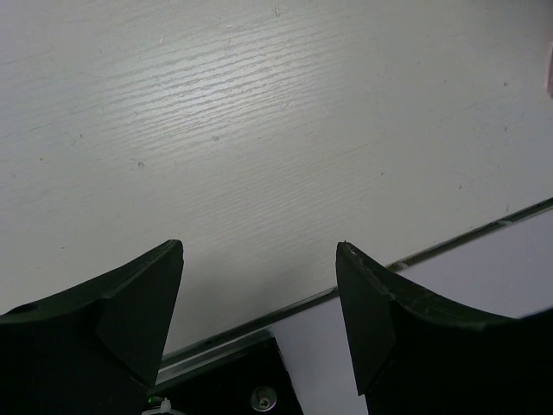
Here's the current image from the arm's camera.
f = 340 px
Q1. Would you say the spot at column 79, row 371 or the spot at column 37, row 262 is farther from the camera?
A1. The spot at column 37, row 262.

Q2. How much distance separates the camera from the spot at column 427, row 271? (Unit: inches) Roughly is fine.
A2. About 10 inches.

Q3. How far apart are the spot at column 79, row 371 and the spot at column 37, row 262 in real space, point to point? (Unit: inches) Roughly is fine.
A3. About 8 inches.

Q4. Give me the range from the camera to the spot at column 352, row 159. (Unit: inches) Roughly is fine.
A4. About 10 inches.

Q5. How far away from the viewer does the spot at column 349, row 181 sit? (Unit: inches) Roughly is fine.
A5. About 10 inches.

